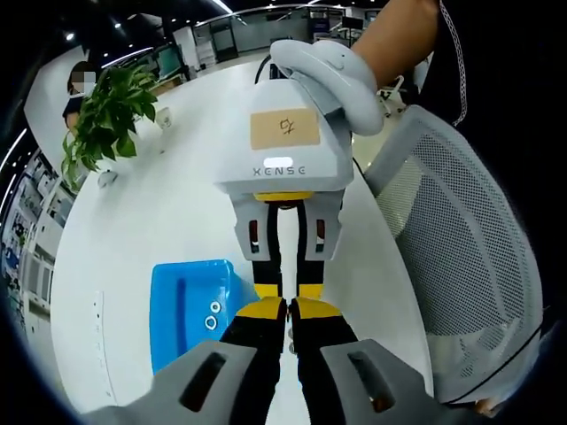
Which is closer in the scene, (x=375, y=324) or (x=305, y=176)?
(x=305, y=176)

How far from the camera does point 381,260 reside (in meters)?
0.229

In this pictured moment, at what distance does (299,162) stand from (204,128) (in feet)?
1.801

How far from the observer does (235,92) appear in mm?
648

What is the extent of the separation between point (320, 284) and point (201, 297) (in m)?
0.174

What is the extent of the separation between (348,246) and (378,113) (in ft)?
0.692

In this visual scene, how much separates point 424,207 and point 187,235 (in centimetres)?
40.8

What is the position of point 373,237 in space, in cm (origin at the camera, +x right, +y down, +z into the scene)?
(12.5, 3.6, 24.9)

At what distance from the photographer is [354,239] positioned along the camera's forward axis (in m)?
0.252

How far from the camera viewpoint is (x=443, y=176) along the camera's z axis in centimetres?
20.3

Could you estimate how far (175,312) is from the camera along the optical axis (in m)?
0.205

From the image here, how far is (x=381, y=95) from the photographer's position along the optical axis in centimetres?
171.7

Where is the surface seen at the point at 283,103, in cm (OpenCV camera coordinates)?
(-0.1, -4.3, 6.4)

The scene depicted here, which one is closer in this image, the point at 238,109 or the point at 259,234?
the point at 238,109

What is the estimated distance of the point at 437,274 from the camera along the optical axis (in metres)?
0.222

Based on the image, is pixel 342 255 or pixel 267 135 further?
pixel 342 255

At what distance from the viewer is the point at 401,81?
1297mm
